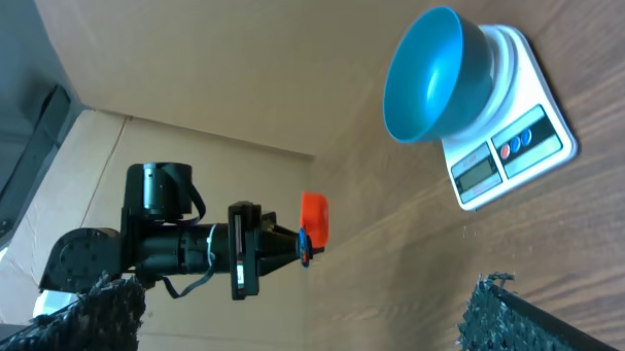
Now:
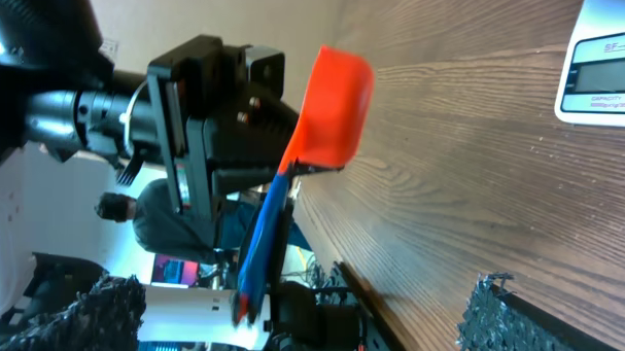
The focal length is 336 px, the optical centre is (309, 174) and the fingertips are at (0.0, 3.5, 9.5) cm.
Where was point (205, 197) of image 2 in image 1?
[253, 278]
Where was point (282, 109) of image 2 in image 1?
[283, 228]
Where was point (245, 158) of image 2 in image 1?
[274, 249]
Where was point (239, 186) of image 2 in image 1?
[272, 267]
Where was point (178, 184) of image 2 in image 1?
[237, 275]
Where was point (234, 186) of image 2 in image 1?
[269, 268]
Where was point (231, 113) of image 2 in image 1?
[262, 229]
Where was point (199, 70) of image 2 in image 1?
[247, 211]
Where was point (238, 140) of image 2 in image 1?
[270, 239]
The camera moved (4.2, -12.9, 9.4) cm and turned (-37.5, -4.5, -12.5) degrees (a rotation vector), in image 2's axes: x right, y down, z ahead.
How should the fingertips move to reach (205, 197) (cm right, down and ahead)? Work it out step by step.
Same point in image 1: (253, 278)
Lens distortion: small
Corrected for the turn = (253, 278) rotated by (37.5, 4.5, 12.5) degrees = (283, 39)
Parallax in y = 39 - 197 = -158 px
Pixels from centre = 39 - 174 = -135 px
Depth = (focal length · move down - pixels from centre · move ahead) / parallax = (336 · (-12.9) - (-135) · 9.4) / (-158) = (-4334.4 - (-1269)) / (-158) = -3065.4 / (-158) = 19.4 cm
Right of the camera = (x - centre x) · depth / focal length = (205 - 309) · 19.4 / 336 = -6.0 cm
Down from the camera = (y - centre y) · depth / focal length = (197 - 174) · 19.4 / 336 = 1.3 cm
From the fingertips = (right, down, depth) - fingertips = (-6.0, 1.3, 19.4) - (0.0, 3.5, 9.5) = (-6.0, -2.2, 9.9) cm
Would closing now pinch that exact spot? no
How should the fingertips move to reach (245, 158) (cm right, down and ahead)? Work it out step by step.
Same point in image 1: (274, 249)
Lens distortion: small
Corrected for the turn = (274, 249) rotated by (37.5, 4.5, 12.5) degrees = (309, 12)
Parallax in y = 12 - 158 = -146 px
Pixels from centre = 12 - 174 = -162 px
Depth = (focal length · move down - pixels from centre · move ahead) / parallax = (336 · (-12.9) - (-162) · 9.4) / (-146) = (-4334.4 - (-1522.8)) / (-146) = -2811.6 / (-146) = 19.3 cm
Right of the camera = (x - centre x) · depth / focal length = (245 - 309) · 19.3 / 336 = -3.7 cm
Down from the camera = (y - centre y) · depth / focal length = (158 - 174) · 19.3 / 336 = -0.9 cm
From the fingertips = (right, down, depth) - fingertips = (-3.7, -0.9, 19.3) - (0.0, 3.5, 9.5) = (-3.7, -4.4, 9.8) cm
Would closing now pinch that exact spot? no
